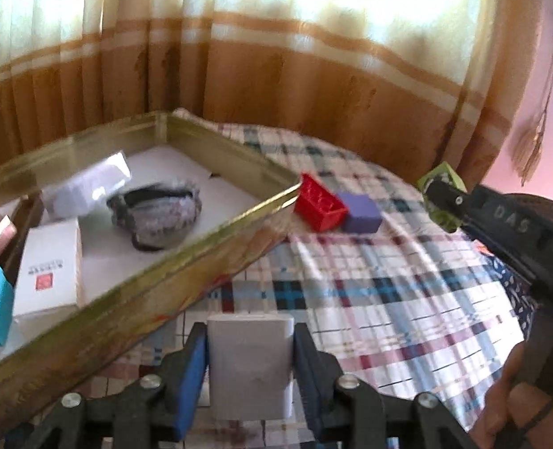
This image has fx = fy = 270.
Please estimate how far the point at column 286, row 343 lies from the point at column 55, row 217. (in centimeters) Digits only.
20.0
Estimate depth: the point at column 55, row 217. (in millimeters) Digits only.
166
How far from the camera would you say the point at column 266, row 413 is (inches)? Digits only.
3.8
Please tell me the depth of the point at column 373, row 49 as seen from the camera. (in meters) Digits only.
0.406
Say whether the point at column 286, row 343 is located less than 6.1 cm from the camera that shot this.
no
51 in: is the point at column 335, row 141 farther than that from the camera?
no
